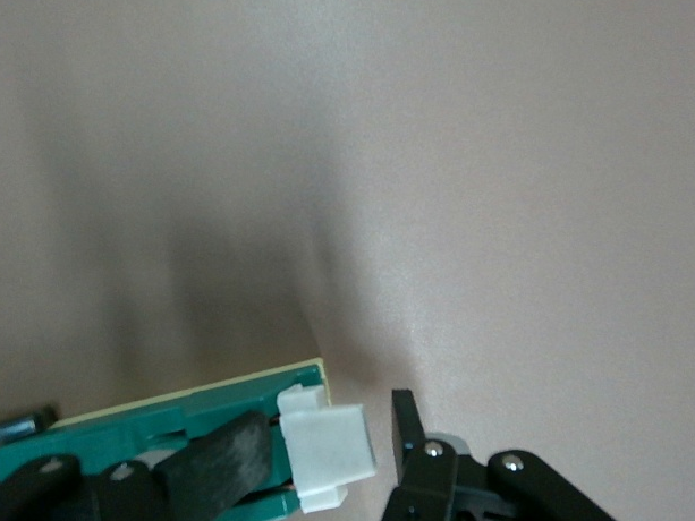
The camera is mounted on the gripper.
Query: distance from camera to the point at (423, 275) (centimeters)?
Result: around 19.9 centimeters
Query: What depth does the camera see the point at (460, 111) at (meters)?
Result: around 0.205 meters
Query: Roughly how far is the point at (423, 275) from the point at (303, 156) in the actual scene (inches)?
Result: around 3.0 inches
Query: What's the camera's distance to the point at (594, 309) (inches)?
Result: around 7.9 inches
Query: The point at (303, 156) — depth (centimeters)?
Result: around 20.0 centimeters
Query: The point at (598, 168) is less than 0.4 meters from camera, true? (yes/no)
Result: yes
